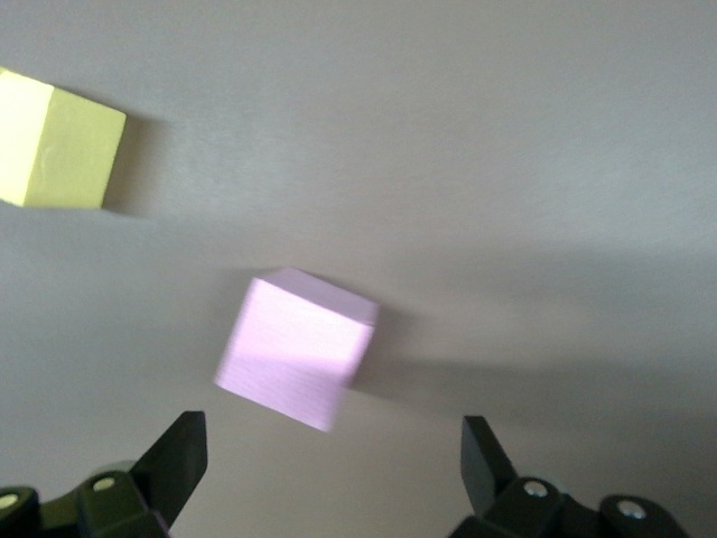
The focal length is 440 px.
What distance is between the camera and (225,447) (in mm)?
292

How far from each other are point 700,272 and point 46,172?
367mm

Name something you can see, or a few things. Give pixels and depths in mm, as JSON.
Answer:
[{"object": "pink cube", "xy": [294, 349], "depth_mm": 212}]

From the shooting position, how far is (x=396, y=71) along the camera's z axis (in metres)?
0.25

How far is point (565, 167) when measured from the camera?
9.78 inches

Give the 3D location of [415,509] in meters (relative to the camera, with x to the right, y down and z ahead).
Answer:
(0.035, 0.156, 0.286)

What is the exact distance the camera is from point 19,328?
29.3 cm

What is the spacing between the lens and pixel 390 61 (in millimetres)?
249

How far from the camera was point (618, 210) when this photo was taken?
0.25 metres

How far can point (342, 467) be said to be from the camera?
0.941 ft

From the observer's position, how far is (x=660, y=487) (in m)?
0.27

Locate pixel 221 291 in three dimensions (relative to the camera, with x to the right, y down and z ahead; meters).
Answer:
(-0.090, 0.012, 0.277)

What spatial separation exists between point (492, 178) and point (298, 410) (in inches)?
6.61

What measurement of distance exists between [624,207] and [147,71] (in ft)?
0.97

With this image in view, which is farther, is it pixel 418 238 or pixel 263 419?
pixel 263 419

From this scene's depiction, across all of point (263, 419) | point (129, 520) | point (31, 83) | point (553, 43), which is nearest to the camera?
point (129, 520)

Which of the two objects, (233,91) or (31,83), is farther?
(233,91)

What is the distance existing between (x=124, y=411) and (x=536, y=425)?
272 millimetres
